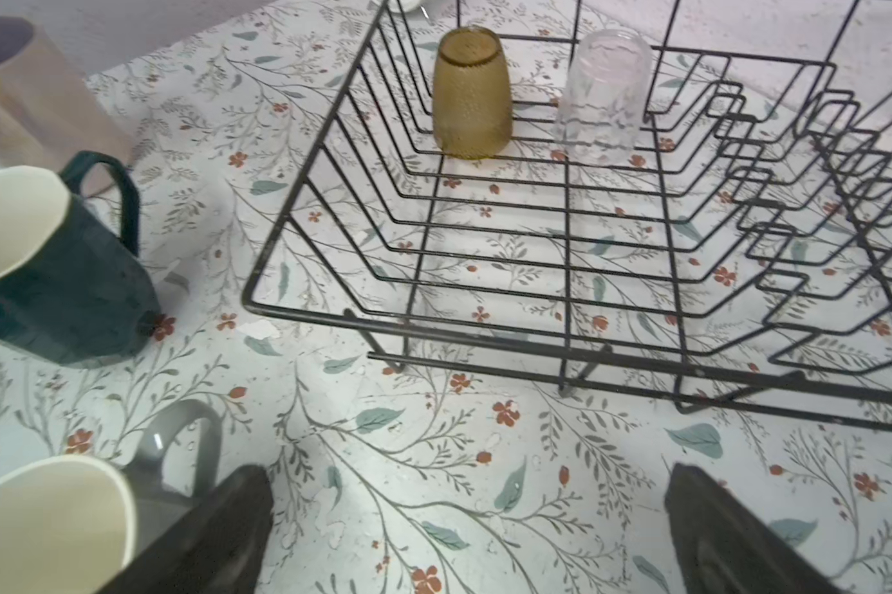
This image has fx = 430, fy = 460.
Q: Where does the dark teal mug at pixel <14, 288> sit laterally compared with the fingertips?
(a) 23.2 cm to the right
(b) 23.2 cm to the left
A: (b) 23.2 cm to the left
Q: Where does the dish rack at pixel <825, 256> sit laterally compared with the fingertips?
(a) 28.6 cm to the left
(b) 28.6 cm to the right
A: (b) 28.6 cm to the right
Q: How far are the tips of the gripper jaws from the amber tumbler at pixel <473, 108>?
(a) 42.7 cm
(b) 29.5 cm
A: (b) 29.5 cm
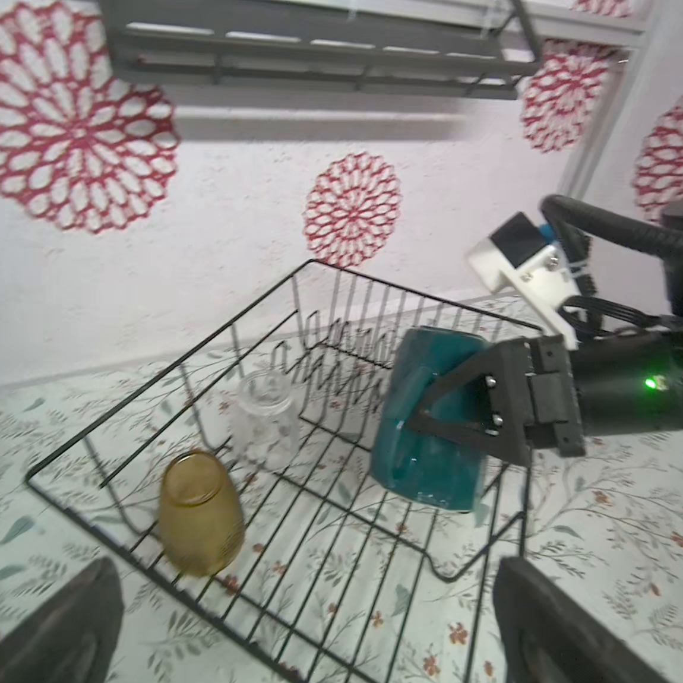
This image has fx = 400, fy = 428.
Q: Where does the dish rack at pixel <348, 577> sit laterally compared with the fingertips?
(a) 2.6 cm to the left
(b) 2.6 cm to the right
A: (b) 2.6 cm to the right
Q: Where does the amber tumbler at pixel <198, 511> sit laterally compared with the fingertips?
(a) 8.8 cm to the right
(b) 8.8 cm to the left
A: (b) 8.8 cm to the left
